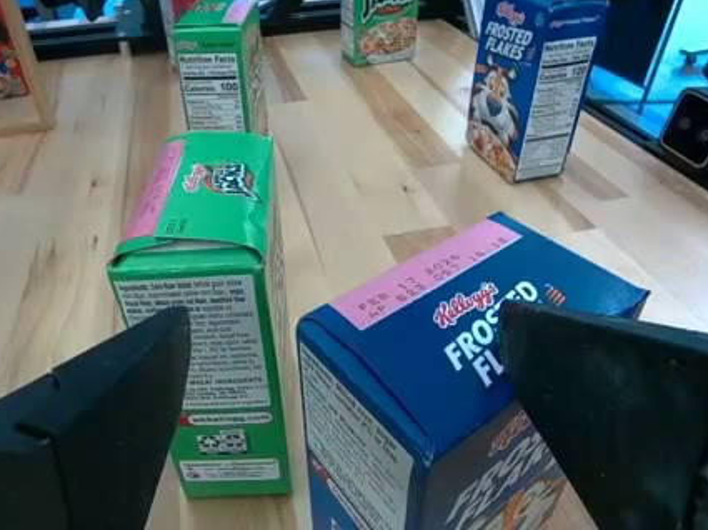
Q1. Distance of the blue box near x=543, y=15 from the lens? Round it.
A1. 13 inches.

Q2. In this picture, the blue box near x=543, y=15 is left of the gripper or right?
A2. Right.

